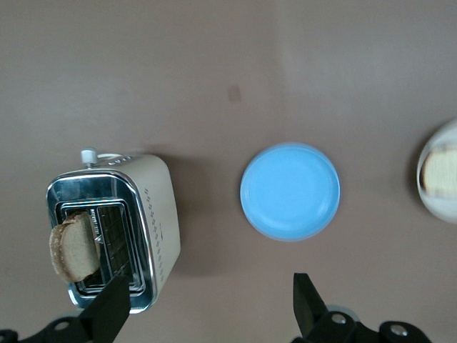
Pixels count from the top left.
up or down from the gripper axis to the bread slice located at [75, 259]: down
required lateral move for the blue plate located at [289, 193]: right
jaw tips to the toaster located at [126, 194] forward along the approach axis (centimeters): 24.8
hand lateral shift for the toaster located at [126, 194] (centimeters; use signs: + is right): -14.6
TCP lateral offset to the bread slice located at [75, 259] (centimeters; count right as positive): -22.4
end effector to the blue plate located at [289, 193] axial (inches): 16.2
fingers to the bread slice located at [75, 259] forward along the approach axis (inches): 9.5
